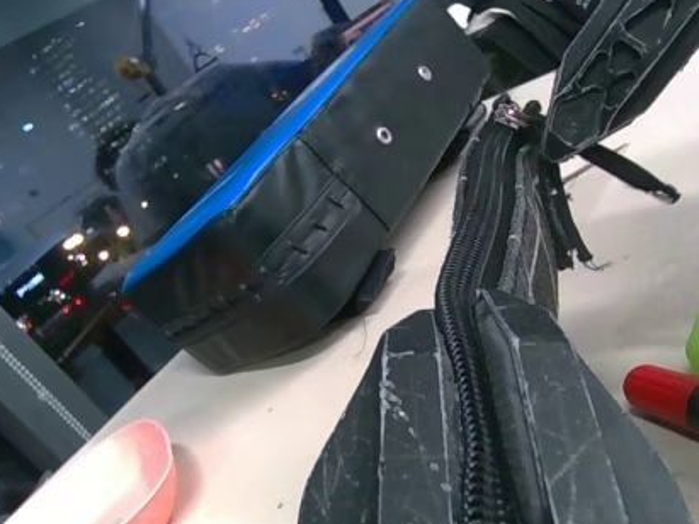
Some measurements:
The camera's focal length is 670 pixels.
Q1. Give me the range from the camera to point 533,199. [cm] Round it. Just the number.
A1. 14

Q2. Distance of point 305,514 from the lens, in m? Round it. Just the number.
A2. 0.06

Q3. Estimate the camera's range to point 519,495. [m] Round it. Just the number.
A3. 0.06

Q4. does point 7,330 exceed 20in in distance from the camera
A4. yes

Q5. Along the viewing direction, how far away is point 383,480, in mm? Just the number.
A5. 62

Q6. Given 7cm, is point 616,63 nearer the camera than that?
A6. no

